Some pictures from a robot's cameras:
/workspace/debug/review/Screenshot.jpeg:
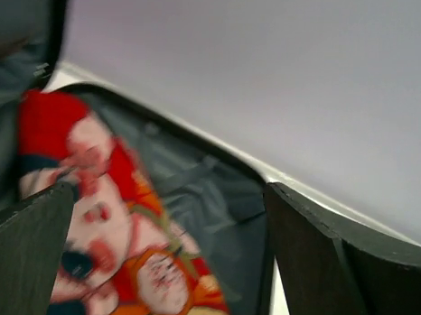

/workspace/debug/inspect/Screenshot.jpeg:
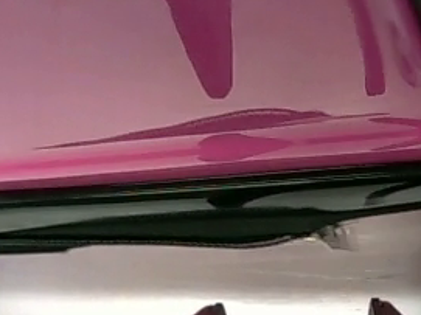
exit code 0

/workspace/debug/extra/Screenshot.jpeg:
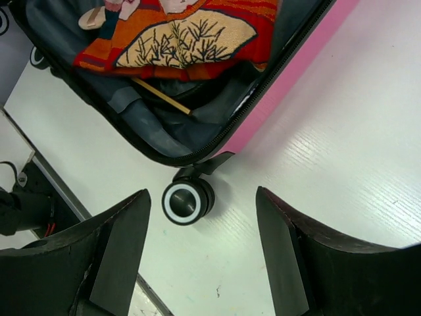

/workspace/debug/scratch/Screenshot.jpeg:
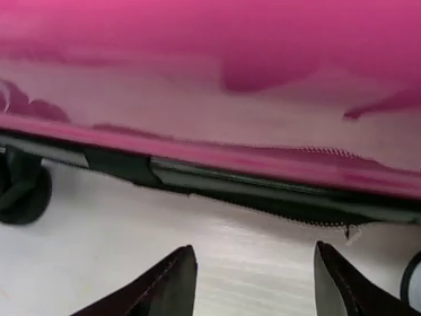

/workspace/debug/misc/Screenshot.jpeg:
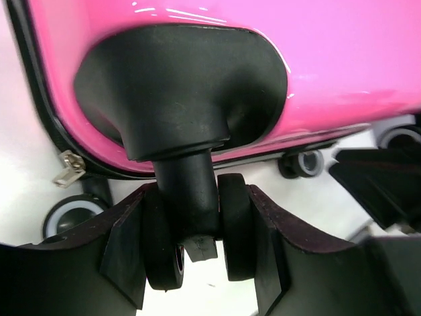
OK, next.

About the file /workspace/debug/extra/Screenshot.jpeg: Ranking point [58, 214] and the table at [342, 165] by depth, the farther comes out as point [58, 214].
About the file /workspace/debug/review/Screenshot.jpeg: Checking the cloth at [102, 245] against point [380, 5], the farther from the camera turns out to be point [380, 5].
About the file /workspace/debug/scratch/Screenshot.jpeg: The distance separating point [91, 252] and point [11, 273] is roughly 8cm.
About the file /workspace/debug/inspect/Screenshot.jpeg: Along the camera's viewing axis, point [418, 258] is 22cm out.
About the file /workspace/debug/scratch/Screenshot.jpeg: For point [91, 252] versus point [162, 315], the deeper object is point [91, 252].
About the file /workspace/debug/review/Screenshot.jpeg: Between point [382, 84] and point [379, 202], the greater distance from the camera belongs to point [379, 202].
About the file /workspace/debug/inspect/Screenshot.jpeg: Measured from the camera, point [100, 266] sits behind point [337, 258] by 5cm.
